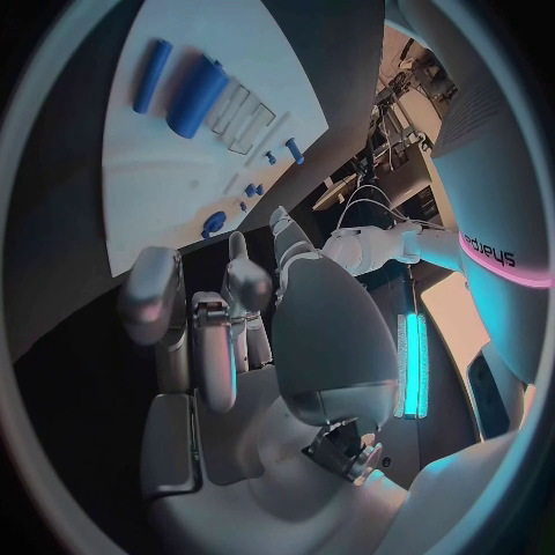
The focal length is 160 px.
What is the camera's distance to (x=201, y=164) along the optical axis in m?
0.190

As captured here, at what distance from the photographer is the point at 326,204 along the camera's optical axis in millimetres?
2042

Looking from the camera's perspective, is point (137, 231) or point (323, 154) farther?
point (323, 154)

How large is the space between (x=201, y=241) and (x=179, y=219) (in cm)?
17.2

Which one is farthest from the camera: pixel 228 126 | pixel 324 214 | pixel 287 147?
pixel 324 214

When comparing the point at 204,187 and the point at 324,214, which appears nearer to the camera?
the point at 204,187

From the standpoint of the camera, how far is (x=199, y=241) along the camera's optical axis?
0.411 metres

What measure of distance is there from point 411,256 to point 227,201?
570 millimetres

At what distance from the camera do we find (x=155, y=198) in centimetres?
17.3

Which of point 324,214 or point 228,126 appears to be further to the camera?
point 324,214

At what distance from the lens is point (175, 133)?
0.121m

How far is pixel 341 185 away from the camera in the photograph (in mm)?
1571

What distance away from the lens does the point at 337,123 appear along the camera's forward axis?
29.5 centimetres

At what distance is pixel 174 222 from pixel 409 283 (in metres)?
0.963

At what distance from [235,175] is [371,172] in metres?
0.831

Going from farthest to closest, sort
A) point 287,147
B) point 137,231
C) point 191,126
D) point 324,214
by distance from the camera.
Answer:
point 324,214, point 287,147, point 137,231, point 191,126

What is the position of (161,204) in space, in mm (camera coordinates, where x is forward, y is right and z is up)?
(190, -170, 89)

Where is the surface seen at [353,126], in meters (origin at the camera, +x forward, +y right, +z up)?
(0.346, 0.241, 0.363)

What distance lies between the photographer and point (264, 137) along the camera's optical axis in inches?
8.53

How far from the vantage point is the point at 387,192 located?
115.9 cm

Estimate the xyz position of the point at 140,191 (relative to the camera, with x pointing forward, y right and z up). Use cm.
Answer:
(14.3, -16.9, 8.7)

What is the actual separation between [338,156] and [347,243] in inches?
14.44

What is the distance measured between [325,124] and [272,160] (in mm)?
161
